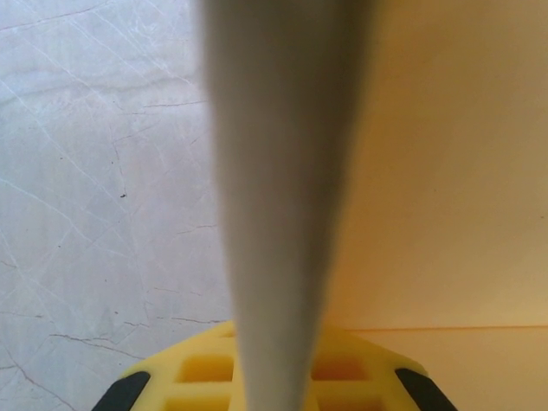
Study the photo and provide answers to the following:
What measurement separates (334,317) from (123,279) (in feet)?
0.256

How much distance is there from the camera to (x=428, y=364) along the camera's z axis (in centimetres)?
10.6

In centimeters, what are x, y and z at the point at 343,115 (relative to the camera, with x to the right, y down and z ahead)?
(2.7, -3.5, 13.4)

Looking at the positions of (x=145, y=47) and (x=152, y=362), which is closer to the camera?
(x=152, y=362)

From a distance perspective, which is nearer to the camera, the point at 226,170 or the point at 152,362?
the point at 152,362

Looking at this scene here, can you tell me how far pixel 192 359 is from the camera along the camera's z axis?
68 mm

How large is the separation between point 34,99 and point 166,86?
6.4cm

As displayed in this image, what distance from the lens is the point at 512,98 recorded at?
12.8 centimetres

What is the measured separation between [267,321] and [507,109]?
11.7cm

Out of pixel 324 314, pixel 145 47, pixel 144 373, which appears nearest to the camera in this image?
pixel 144 373

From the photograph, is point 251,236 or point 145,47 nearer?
point 251,236

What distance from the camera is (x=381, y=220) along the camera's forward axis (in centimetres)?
12.1

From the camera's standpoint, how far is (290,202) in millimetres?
126

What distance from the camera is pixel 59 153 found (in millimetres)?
145

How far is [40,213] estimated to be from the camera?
13.7cm

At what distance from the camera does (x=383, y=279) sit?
11.5cm

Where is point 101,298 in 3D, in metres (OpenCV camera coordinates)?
(-0.064, 0.034, 0.124)

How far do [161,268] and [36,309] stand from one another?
0.050 metres

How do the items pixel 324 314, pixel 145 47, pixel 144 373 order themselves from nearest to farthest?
1. pixel 144 373
2. pixel 324 314
3. pixel 145 47

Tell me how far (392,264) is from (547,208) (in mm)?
58

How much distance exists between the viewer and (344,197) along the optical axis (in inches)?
4.95

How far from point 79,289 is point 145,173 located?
51mm

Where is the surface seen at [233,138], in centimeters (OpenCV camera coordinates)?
(-1.6, -2.6, 13.2)
